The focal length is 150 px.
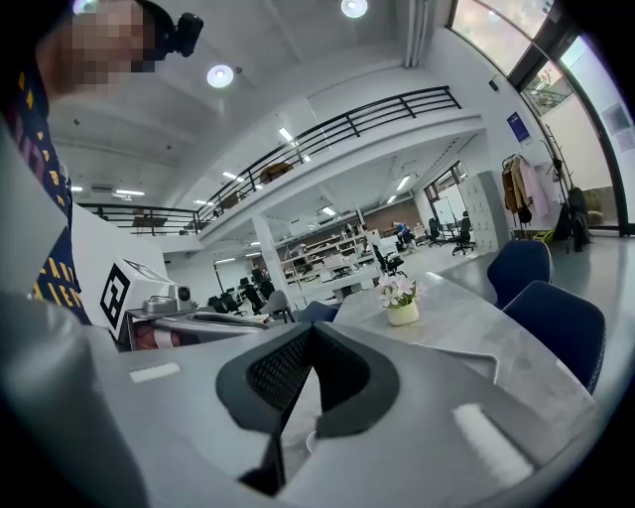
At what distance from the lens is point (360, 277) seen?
299.4 cm

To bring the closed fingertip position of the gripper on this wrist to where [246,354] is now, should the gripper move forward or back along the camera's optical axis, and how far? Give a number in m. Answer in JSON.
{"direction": "back", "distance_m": 0.049}

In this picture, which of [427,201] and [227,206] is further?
[427,201]

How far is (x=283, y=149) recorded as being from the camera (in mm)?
3202

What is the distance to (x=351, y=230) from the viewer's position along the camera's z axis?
2.82 m

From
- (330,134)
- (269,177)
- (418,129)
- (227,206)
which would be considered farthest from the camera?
(227,206)

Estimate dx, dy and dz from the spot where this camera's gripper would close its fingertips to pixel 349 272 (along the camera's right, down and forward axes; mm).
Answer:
(818, 486, 3280)

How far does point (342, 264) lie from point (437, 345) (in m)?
2.60

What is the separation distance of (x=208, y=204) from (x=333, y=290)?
4.63 m

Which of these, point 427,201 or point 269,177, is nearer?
point 269,177

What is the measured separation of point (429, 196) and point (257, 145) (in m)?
5.79

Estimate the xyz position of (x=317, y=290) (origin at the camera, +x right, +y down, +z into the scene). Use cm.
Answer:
(5.3, 93.2, 331.5)

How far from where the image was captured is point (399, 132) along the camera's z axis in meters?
2.14

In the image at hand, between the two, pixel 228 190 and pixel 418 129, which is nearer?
pixel 418 129

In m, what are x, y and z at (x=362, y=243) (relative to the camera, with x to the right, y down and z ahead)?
(0.970, -0.111, 2.944)

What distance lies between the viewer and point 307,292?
3387 millimetres

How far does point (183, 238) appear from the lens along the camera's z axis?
12.036ft

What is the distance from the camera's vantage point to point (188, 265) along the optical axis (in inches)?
160.06

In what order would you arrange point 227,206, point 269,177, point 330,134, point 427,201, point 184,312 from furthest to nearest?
1. point 427,201
2. point 227,206
3. point 269,177
4. point 330,134
5. point 184,312

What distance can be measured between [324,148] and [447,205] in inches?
163.21

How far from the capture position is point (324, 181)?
9.466 ft

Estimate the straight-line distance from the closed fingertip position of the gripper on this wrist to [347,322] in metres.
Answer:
0.69

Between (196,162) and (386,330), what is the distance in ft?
17.68

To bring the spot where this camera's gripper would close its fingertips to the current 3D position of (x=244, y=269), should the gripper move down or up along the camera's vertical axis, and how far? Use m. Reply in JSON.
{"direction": "down", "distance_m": 0.661}

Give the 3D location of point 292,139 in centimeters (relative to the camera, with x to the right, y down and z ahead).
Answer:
(-52.3, -256.2, 302.5)

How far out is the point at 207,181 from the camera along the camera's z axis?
3.90m

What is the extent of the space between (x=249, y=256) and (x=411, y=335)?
17.608 ft
